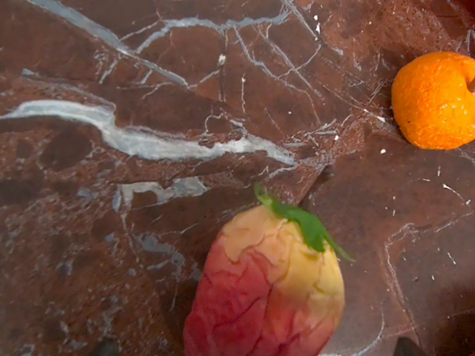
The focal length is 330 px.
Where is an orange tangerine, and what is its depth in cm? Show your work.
Position in the image: (441, 102)
Edges: (430, 53), (468, 143)
Apparent size = √((468 - 430)² + (143 - 53)²) = 98 px
Actual size ≈ 4.6 cm
Distance = focal length · actual size / apparent size = 330 · 4.6 / 98 = 15.5 cm
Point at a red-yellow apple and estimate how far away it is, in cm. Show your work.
Position in the image: (263, 309)
Edges: (199, 280), (326, 344)
Apparent size = √((326 - 199)² + (344 - 280)²) = 142 px
Actual size ≈ 4.5 cm
Distance = focal length · actual size / apparent size = 330 · 4.5 / 142 = 10.5 cm
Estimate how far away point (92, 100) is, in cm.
12.8
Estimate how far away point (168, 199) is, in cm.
13.4
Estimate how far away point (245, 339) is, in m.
0.098
